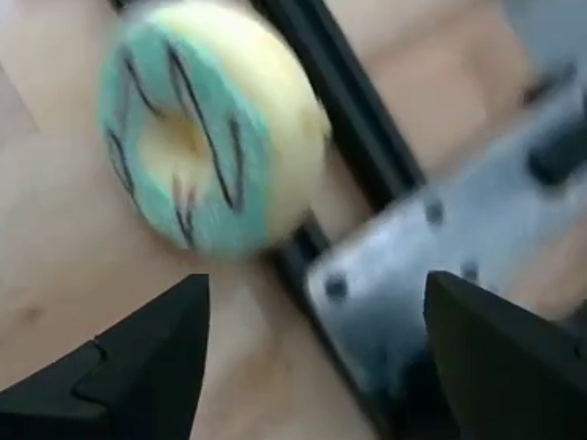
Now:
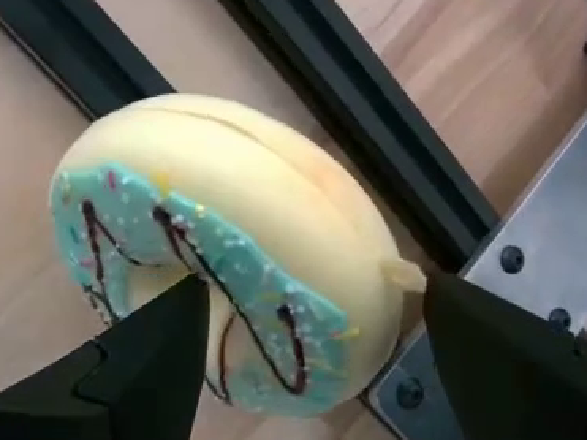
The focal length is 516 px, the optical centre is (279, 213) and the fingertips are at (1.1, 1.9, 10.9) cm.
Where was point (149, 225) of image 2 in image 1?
[162, 64]
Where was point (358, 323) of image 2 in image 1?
[281, 139]
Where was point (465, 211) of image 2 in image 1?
[398, 166]
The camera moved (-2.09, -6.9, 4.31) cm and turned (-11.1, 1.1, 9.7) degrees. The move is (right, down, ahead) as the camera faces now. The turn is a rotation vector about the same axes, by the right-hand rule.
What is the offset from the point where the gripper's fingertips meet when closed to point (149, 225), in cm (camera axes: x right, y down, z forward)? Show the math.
Same point in image 1: (162, 64)
Lens distortion: small
With the camera's turn undone = (162, 64) rotated by (11.1, -1.1, -9.7) degrees = (108, -27)
Shift in y = -27 − 225 = -252 px
Pixels from centre = -27 − 213 = -240 px
Depth = (focal length × move down − pixels from centre × move ahead) ÷ shift = (516 × (-6.9) − (-240) × 4.31) ÷ (-252) = (-3560.4 − (-1034.4)) ÷ (-252) = -2526 ÷ (-252) = 10.0 cm
Right of the camera = (x − centre x) × depth ÷ focal length = (149 − 279) × 10.0 ÷ 516 = -2.5 cm
Down from the camera = (y − centre y) × depth ÷ focal length = (225 − 213) × 10.0 ÷ 516 = 0.2 cm
Offset = (right, down, depth) − fingertips = (-2.5, 0.2, 10.0) − (1.1, 1.9, 10.9) = (-3.6, -1.7, -0.9) cm
Between the fingers? no
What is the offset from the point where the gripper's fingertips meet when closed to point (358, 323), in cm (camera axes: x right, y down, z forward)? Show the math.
Same point in image 1: (281, 139)
Lens distortion: small
With the camera's turn undone = (281, 139) rotated by (11.1, -1.1, -9.7) degrees = (249, 35)
Shift in y = 35 − 323 = -288 px
Pixels from centre = 35 − 213 = -178 px
Depth = (focal length × move down − pixels from centre × move ahead) ÷ shift = (516 × (-6.9) − (-178) × 4.31) ÷ (-288) = (-3560.4 − (-767.18)) ÷ (-288) = -2793.22 ÷ (-288) = 9.7 cm
Right of the camera = (x − centre x) × depth ÷ focal length = (358 − 279) × 9.7 ÷ 516 = 1.5 cm
Down from the camera = (y − centre y) × depth ÷ focal length = (323 − 213) × 9.7 ÷ 516 = 2.1 cm
Offset = (right, down, depth) − fingertips = (1.5, 2.1, 9.7) − (1.1, 1.9, 10.9) = (0.4, 0.2, -1.2) cm
Between the fingers? yes
